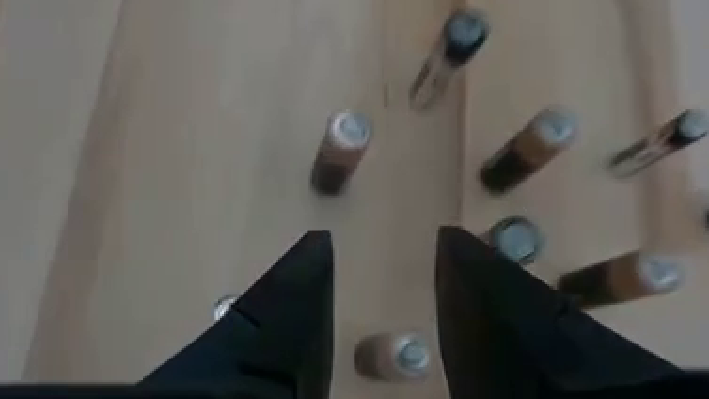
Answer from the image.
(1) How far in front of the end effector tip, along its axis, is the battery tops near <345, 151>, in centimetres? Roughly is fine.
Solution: I'd say 7 centimetres.
